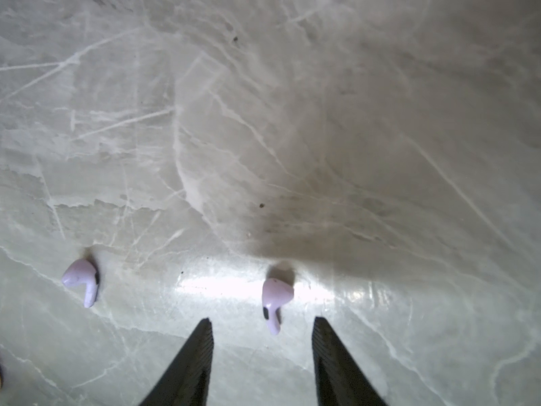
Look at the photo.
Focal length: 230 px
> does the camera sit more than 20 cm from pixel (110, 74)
No.
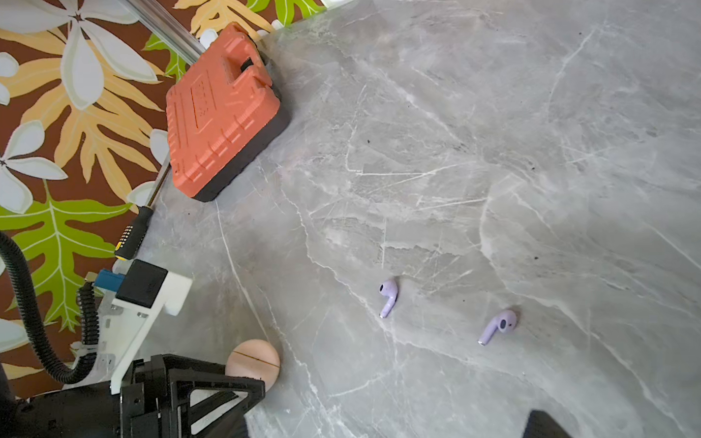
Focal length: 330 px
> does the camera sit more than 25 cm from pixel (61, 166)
Yes.
